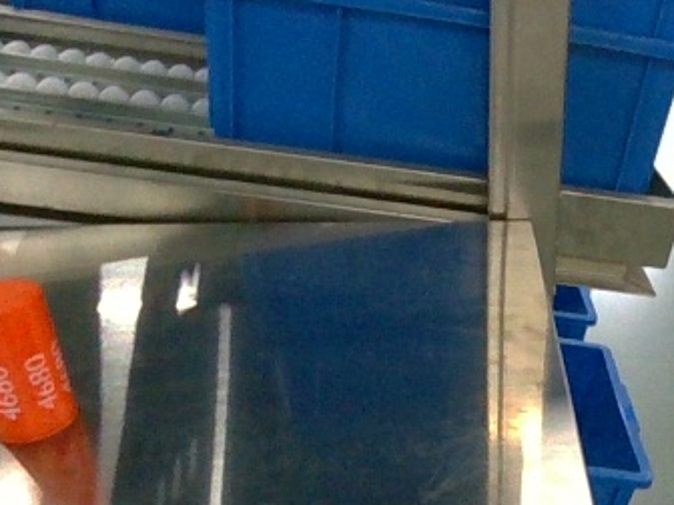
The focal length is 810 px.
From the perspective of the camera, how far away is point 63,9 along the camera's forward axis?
4.276ft

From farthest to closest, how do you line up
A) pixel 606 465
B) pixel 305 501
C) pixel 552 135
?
pixel 606 465, pixel 552 135, pixel 305 501

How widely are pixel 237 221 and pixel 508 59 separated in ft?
0.976

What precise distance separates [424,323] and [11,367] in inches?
10.62

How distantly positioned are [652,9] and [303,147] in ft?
1.187

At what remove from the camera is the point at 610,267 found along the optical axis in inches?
32.49

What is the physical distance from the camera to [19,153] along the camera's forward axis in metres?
0.827

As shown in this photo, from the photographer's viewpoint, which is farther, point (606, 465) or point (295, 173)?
point (606, 465)

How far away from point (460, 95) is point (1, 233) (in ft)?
1.475

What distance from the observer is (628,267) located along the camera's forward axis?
83.4 centimetres

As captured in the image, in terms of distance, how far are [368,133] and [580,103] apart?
21.3 centimetres

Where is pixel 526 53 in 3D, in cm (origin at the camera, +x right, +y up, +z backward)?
(15.9, 16.7, -68.1)

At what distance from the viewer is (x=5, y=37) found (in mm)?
1260

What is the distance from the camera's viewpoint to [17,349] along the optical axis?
1.491 ft

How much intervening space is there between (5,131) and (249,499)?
0.554 meters

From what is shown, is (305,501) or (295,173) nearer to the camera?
(305,501)

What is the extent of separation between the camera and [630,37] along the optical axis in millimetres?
741

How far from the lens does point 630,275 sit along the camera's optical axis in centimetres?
83.8

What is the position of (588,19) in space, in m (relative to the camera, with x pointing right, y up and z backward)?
(0.233, 0.216, -0.748)

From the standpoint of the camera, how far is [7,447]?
47.4 cm

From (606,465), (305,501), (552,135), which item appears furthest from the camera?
(606,465)

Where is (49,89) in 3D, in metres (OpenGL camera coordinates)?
(-0.336, 0.189, -1.041)
